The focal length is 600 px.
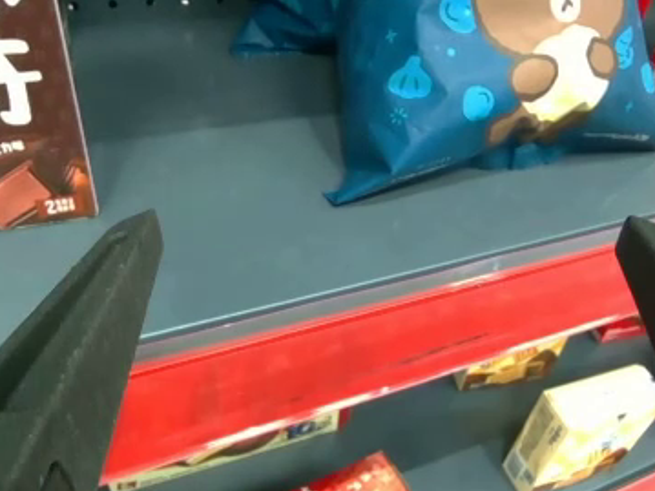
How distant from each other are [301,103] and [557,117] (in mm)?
148

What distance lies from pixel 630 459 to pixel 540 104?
1.827ft

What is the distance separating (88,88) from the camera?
352mm

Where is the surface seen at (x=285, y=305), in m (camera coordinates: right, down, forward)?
(-0.015, 0.023, 0.223)

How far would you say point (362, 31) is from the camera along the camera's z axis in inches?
11.02

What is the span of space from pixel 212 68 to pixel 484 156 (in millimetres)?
186

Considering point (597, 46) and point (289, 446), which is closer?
point (597, 46)

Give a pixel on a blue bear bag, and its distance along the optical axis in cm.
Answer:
(502,50), 25.8 cm

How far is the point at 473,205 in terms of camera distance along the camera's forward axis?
282 millimetres

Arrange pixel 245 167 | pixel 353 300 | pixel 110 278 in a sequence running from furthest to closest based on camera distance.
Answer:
pixel 245 167
pixel 353 300
pixel 110 278

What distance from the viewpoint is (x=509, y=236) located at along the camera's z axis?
26.3 centimetres

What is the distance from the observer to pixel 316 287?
0.233 meters

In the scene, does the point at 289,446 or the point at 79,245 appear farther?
the point at 289,446

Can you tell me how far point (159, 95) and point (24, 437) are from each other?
1.002 ft

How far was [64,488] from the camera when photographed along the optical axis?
8.1cm

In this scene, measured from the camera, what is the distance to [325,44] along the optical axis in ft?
1.312

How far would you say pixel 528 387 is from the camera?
740 millimetres

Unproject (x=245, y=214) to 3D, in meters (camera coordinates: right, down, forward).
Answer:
(-0.036, -0.014, 0.267)
